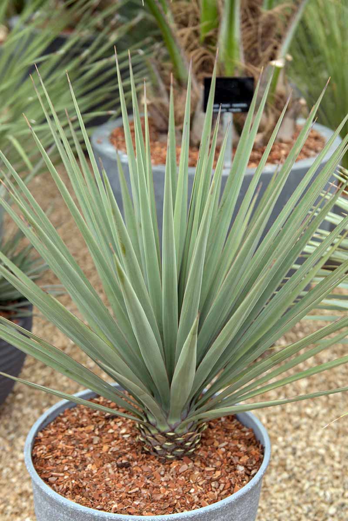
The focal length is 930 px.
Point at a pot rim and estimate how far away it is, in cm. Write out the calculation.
Position in the image: (268, 167)
Endpoints: (93, 145), (332, 151)
Size in the image = √((332 − 93)² + (151 − 145)²) = 239 px
Physical size ≈ 63.5 cm
Distance from the camera = focal length × physical size ÷ size in the image = 930 × 63.5 ÷ 239 = 247.1 cm
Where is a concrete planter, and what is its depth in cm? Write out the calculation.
Position in the image: (158, 169)
Endpoints: (97, 161), (319, 169)
Size in the image = √((319 − 97)² + (169 − 161)²) = 222 px
Physical size ≈ 55.4 cm
Distance from the camera = focal length × physical size ÷ size in the image = 930 × 55.4 ÷ 222 = 232.1 cm
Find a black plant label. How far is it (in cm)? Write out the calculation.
Position in the image: (230, 93)
Endpoints: (204, 94), (253, 93)
Size in the image = √((253 − 204)² + (94 − 93)²) = 49 px
Physical size ≈ 11.3 cm
Distance from the camera = focal length × physical size ÷ size in the image = 930 × 11.3 ÷ 49 = 214.5 cm
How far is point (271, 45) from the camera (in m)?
2.393
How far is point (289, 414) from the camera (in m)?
2.187
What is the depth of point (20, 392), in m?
2.257
